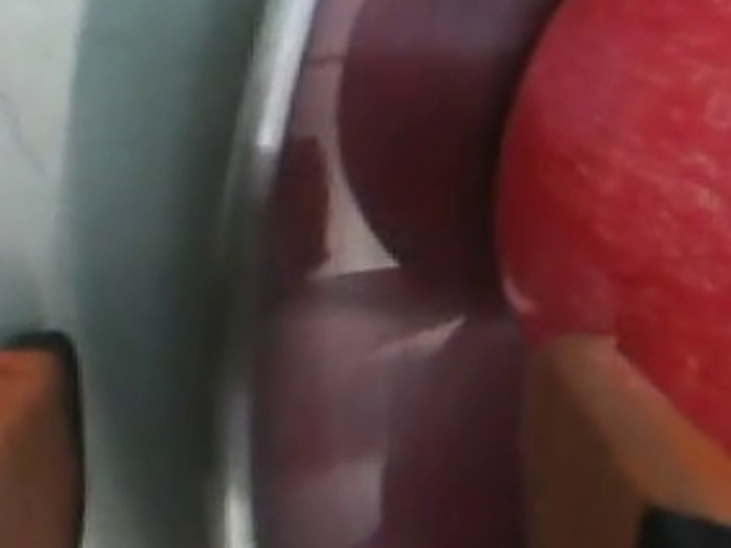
Relative to the camera, point (91, 146) sits at a depth of 11.6 cm.
Point (626, 541) sits 9.6 cm from the camera.
Point (200, 386) and point (60, 42) sit about 4.4 cm from each other.
Point (91, 146) lies at a distance from point (626, 541) of about 5.7 cm.
Along the camera's viewing axis, point (200, 386) is 13.9 cm out.
The camera is separated from point (298, 355) by 13.6 cm.
Of point (543, 324) and point (60, 42), the lower depth value goes to point (60, 42).
The camera is separated from point (102, 321) by 12.6 cm.
